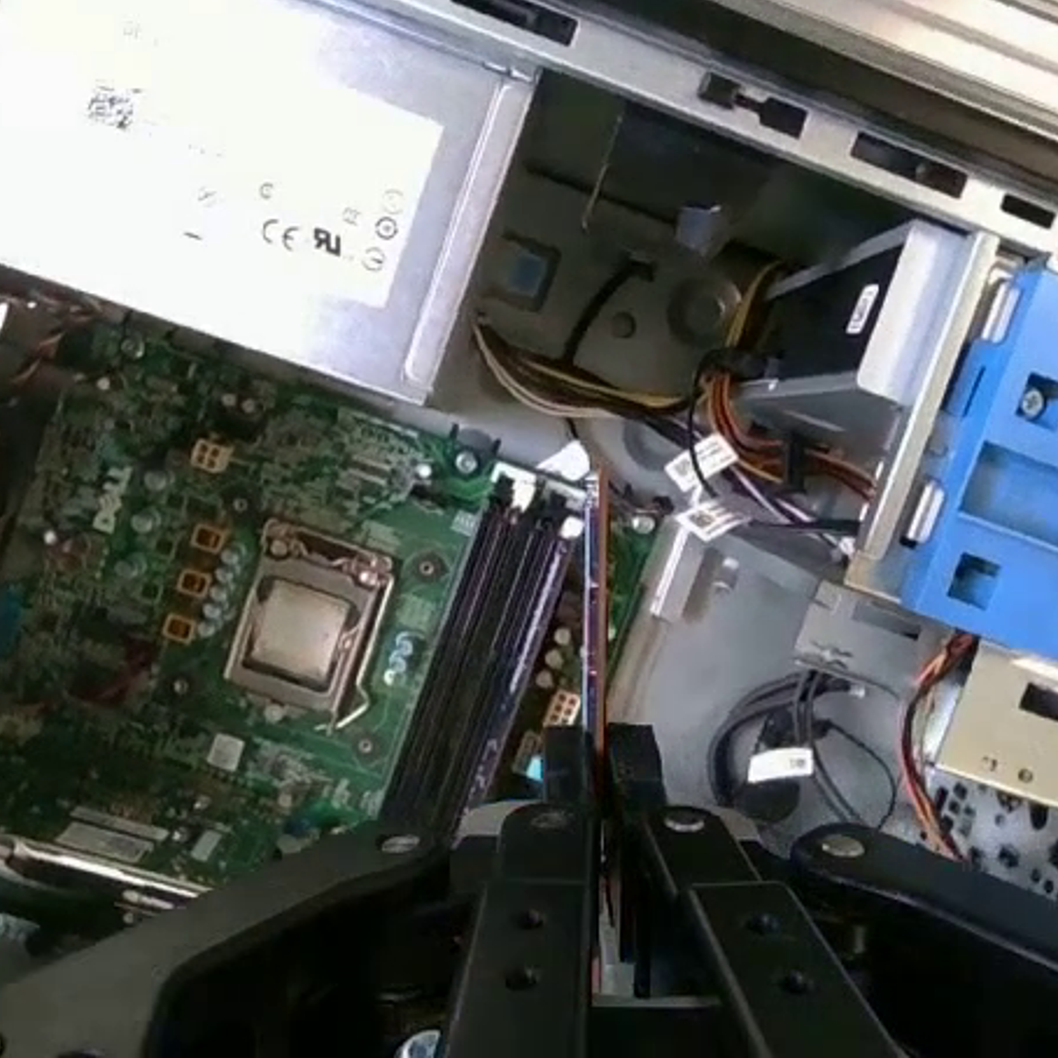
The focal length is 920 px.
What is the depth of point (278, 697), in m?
0.355
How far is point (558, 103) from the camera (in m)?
0.226
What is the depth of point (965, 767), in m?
0.222
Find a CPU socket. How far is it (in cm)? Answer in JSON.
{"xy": [320, 590], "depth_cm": 35.1}
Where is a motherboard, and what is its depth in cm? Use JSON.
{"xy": [215, 625], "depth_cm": 35.2}
